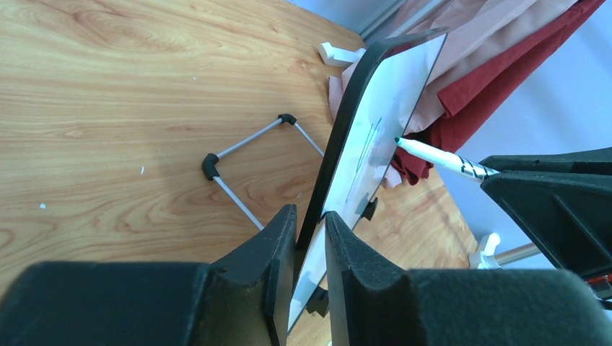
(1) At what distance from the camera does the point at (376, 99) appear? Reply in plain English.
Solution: Relative to the camera, the point at (376, 99) sits at a depth of 127 mm.
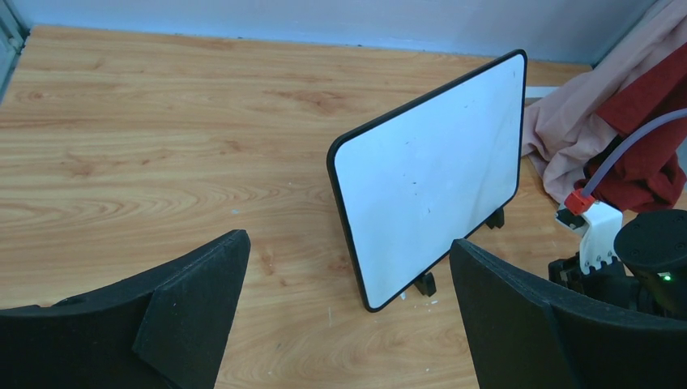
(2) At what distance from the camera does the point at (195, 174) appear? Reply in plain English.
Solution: Relative to the camera, the point at (195, 174) sits at a depth of 454 mm.
